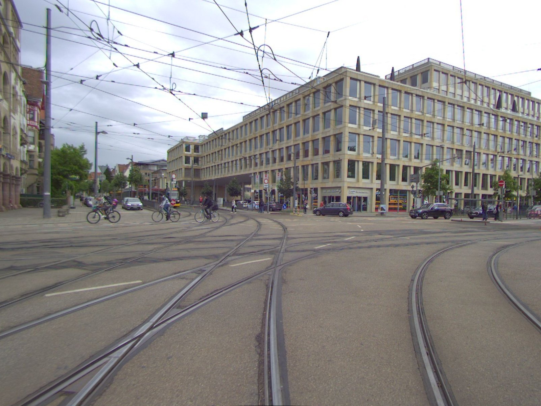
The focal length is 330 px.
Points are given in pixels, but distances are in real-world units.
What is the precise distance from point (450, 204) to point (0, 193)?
2455 inches

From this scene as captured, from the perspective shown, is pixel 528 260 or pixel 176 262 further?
pixel 528 260

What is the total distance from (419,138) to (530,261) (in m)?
50.3

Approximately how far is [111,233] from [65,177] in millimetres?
39262

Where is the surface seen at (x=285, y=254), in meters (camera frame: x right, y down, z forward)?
(0.43, 1.37, 9.28)

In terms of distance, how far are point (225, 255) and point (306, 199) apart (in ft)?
151

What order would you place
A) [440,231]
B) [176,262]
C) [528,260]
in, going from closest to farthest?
[176,262] < [528,260] < [440,231]

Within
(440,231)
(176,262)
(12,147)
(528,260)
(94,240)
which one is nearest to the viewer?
(176,262)

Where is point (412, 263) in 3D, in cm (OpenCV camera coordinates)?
(351, 144, 821)

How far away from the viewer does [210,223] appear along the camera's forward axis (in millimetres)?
19361

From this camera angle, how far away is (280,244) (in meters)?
11.3

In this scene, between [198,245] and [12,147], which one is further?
[12,147]

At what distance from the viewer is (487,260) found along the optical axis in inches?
351

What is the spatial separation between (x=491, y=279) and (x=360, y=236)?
7585 mm

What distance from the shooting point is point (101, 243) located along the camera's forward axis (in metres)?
10.7

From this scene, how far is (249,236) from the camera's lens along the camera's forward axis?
44.0 feet

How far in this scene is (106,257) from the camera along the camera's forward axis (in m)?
8.18

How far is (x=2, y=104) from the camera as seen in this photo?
27.4m

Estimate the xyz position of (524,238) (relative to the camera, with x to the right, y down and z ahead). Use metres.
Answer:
(11.03, 1.49, 14.35)

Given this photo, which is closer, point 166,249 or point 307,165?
point 166,249

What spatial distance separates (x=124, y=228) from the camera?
1546cm

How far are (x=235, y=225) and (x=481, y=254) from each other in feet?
37.7

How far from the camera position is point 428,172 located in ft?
152
